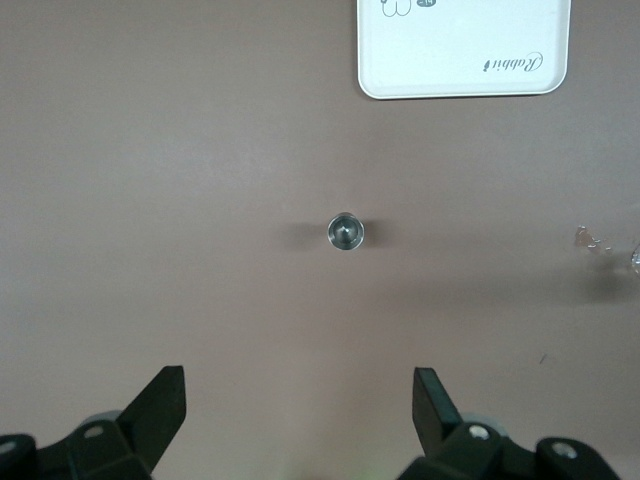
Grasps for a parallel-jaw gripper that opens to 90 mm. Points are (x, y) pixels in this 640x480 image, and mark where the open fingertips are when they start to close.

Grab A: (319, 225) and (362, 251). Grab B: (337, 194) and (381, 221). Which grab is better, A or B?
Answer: A

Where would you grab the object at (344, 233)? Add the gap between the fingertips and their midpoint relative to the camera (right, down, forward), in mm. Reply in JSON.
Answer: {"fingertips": [[322, 234], [369, 228]], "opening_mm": 66, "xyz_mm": [32, -18, 544]}

